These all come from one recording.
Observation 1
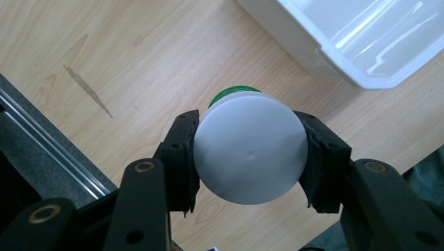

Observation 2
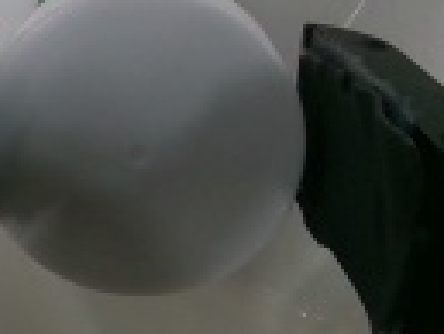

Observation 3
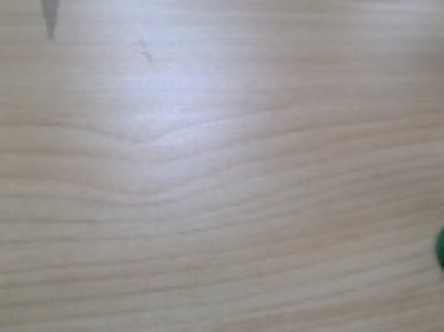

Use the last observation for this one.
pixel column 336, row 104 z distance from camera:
236mm
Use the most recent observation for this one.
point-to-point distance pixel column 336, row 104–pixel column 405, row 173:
41mm
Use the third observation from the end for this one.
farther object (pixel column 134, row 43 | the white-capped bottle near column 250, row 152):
pixel column 134, row 43
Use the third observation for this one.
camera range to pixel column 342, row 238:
179mm
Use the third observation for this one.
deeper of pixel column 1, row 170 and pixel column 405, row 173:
pixel column 405, row 173
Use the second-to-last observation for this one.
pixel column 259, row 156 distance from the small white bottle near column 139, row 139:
15mm
